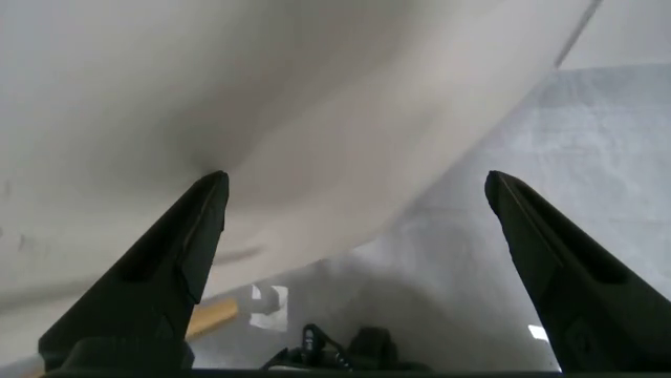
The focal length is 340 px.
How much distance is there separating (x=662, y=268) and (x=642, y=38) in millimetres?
374

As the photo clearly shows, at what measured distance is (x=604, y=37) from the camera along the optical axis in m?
0.44

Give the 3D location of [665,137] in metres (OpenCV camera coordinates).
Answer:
(0.558, -0.084, 0.566)

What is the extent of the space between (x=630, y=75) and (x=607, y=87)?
39 millimetres

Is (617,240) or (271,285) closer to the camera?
(617,240)

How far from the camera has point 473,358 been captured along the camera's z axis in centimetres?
65.2

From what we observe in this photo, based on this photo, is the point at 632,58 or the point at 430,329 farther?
the point at 430,329

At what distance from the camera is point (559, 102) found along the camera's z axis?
620 mm

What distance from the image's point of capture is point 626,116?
0.59 meters

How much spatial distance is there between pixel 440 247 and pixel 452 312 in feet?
0.42

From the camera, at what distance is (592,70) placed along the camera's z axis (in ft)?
1.99

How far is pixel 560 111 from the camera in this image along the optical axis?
24.36 inches

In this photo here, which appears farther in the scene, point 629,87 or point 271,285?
point 271,285

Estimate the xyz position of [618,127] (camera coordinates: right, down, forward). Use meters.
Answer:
(0.499, -0.105, 0.590)

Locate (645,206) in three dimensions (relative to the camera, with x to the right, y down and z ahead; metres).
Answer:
(0.528, 0.031, 0.570)

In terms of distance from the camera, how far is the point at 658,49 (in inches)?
18.10

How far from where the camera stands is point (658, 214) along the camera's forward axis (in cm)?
56.2

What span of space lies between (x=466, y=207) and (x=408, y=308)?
0.772 ft

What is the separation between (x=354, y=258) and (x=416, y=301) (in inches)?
6.06

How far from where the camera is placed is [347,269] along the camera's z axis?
0.75m

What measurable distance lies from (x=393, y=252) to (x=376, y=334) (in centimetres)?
17.6
